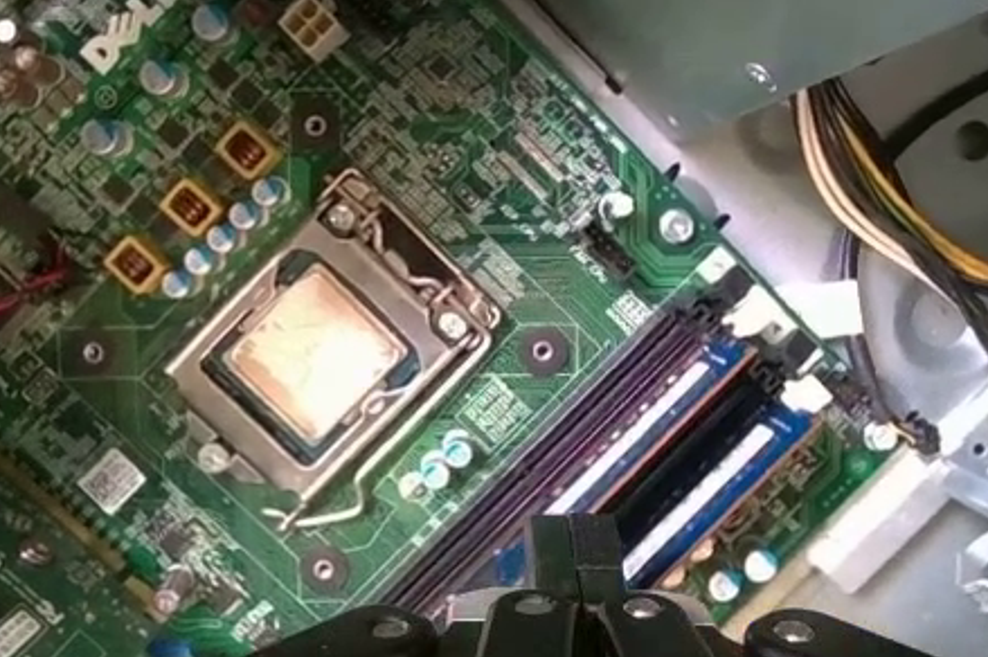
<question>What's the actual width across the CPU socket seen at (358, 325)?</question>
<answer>2.7 inches.</answer>
